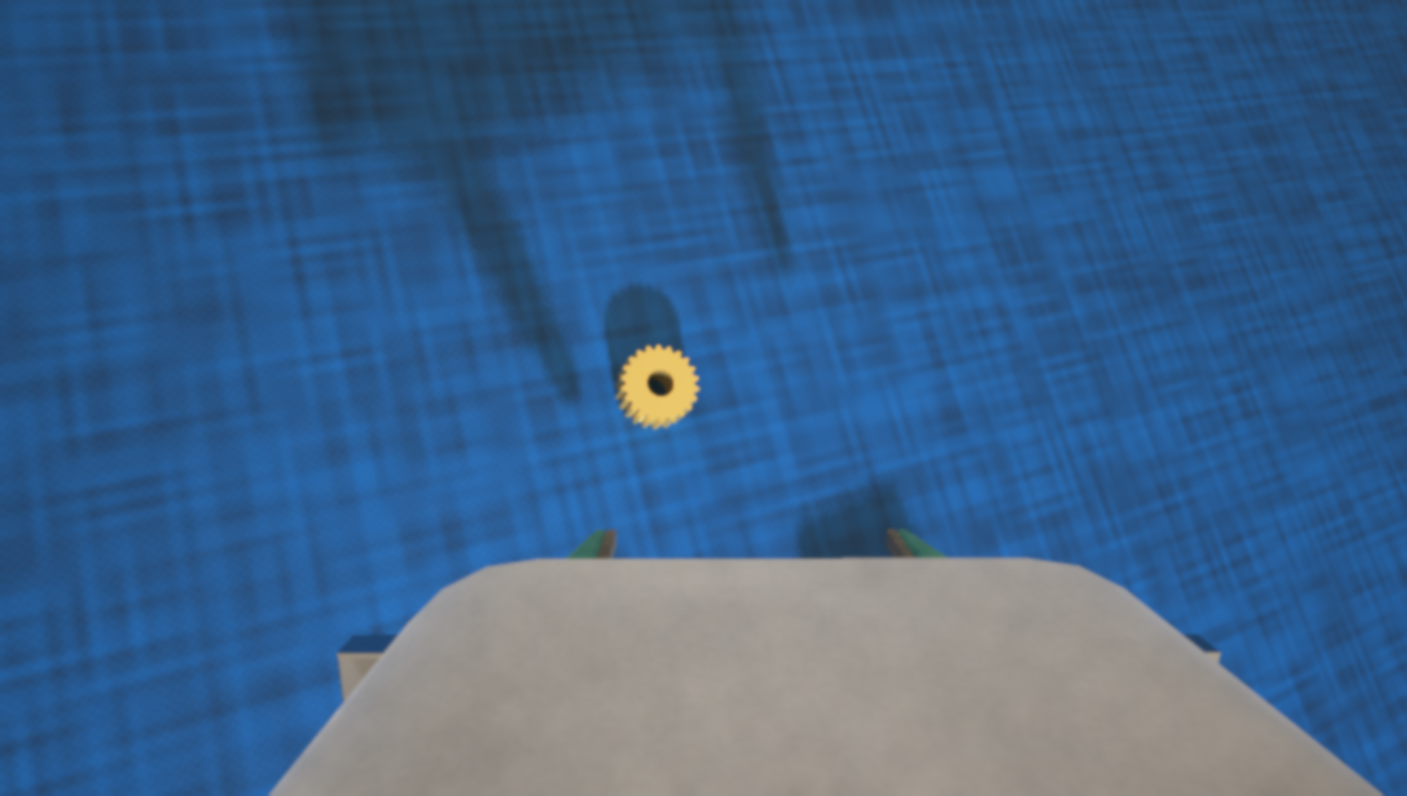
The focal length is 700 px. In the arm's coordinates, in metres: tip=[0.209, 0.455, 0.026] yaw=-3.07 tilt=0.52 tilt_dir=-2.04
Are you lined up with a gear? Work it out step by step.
Gear: at (661, 372)
Going straight down, the gripper lands at: (715, 541)
Error right in the picture ≈ -0.017 m
Error up in the picture ≈ 0.043 m
Picture right, in the arm's axes = (cos(yaw), sin(yaw)) = (cos(-3.07), sin(-3.07)) = (-0.997, -0.072)
Picture up, in the arm's axes = (-sin(yaw), cos(yaw)) = (0.072, -0.997)
Move = error right · picture right + error up · picture up = -0.017 · (-0.997, -0.072) + 0.043 · (0.072, -0.997) = (0.020, -0.042) m
Target = tip + move = (0.209, 0.455) + (0.020, -0.042) = (0.229, 0.413) m
Distance to move = √(0.020² + (-0.042)²) = 0.047 m
Lined up (within 0.02 m)? 0.047 ≥ 0.02, so no
